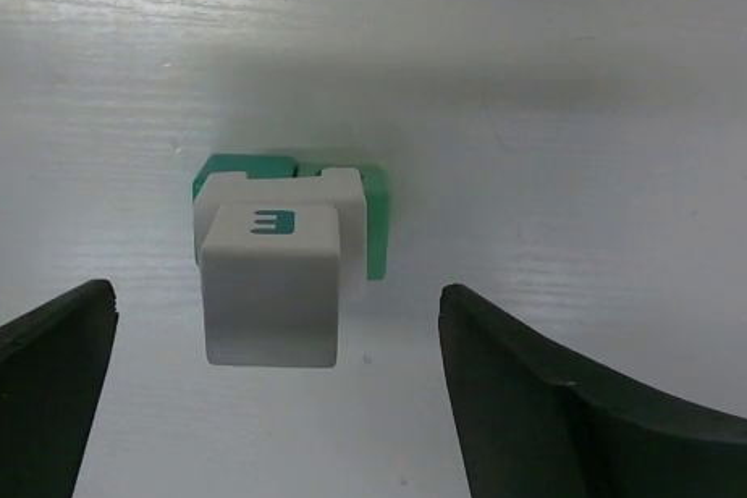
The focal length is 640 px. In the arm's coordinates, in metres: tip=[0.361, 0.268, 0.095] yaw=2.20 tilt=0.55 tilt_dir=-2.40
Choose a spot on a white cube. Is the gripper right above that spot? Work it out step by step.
White cube: pixel (269, 257)
Spot straight below the gripper: (274, 298)
Offset right in the image ≈ 0.001 m
Offset up in the image ≈ 0.014 m
Image right, in the arm's axes = (cos(yaw), sin(yaw)) = (cos(2.20), sin(2.20)) = (-0.589, 0.808)
Image up, in the arm's axes = (-sin(yaw), cos(yaw)) = (-0.808, -0.589)
Move = offset right * image right + offset up * image up = 0.001 * (-0.589, 0.808) + 0.014 * (-0.808, -0.589) = (-0.012, -0.007) m
Goal = tip + move = (0.361, 0.268) + (-0.012, -0.007) = (0.349, 0.261) m
Length of the move = sqrt((-0.012)^2 + (-0.007)^2) = 0.014 m
Lined up (within 0.02 m)? 0.014 < 0.02, so yes
